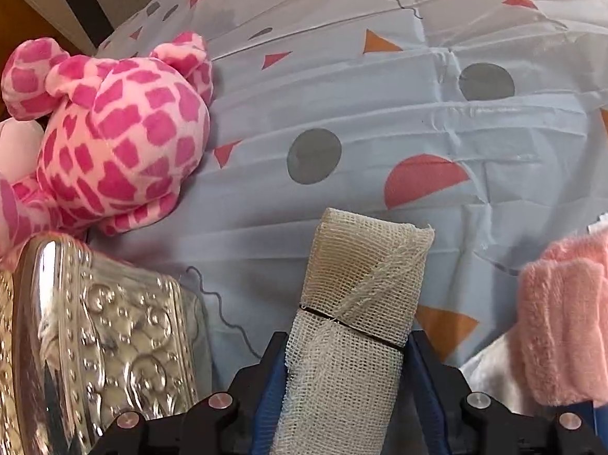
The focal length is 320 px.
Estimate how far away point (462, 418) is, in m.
0.071
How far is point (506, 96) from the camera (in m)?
0.136
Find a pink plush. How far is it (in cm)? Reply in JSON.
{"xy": [128, 127], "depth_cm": 11.3}
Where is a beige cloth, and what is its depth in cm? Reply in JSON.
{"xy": [365, 270], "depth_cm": 11.4}
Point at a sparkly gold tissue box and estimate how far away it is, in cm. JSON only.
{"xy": [82, 336], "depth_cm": 7.2}
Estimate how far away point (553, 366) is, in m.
0.081
